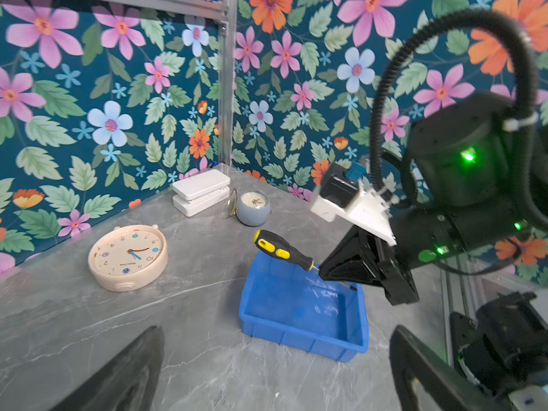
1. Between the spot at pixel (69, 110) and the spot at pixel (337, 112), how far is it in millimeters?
About 578 mm
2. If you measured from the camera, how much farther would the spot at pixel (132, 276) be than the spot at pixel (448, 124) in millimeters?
About 223 mm
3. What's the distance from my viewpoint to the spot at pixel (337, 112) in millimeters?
About 609 mm
